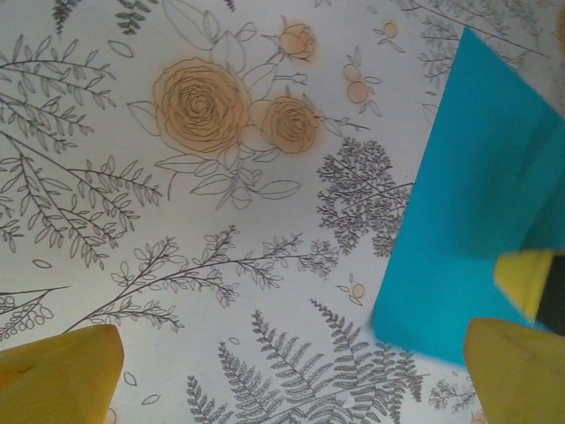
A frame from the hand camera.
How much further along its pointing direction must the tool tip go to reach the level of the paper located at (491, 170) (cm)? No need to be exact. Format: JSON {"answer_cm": 14}
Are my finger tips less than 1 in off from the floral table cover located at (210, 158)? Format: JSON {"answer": false}
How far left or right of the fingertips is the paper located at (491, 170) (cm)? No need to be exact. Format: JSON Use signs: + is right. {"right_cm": 13}
